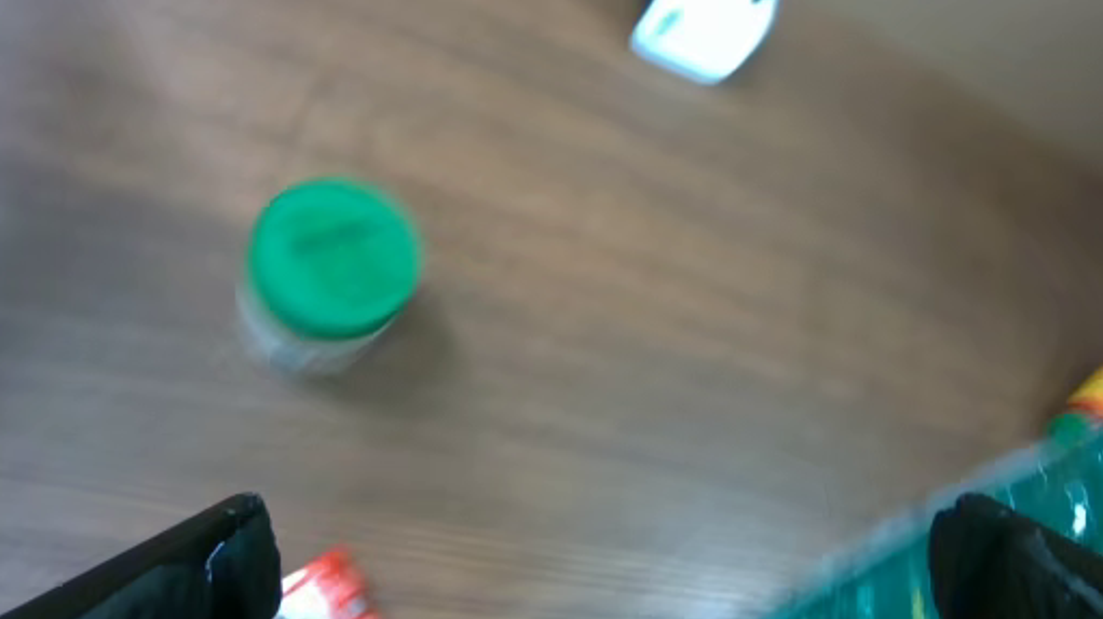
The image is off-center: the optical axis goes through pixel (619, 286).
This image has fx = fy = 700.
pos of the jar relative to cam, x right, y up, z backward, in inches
[-4.4, 0.4, -11.0]
